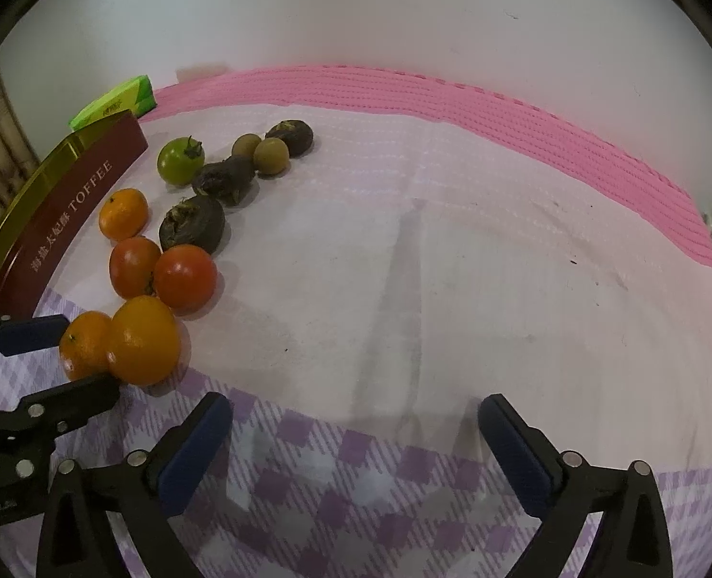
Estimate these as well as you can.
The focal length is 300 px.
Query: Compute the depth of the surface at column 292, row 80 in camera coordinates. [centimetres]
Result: 29.4 cm
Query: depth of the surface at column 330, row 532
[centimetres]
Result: 8.2 cm
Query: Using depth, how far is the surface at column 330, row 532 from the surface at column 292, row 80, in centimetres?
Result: 41.6 cm
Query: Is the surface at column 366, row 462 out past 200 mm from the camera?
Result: No
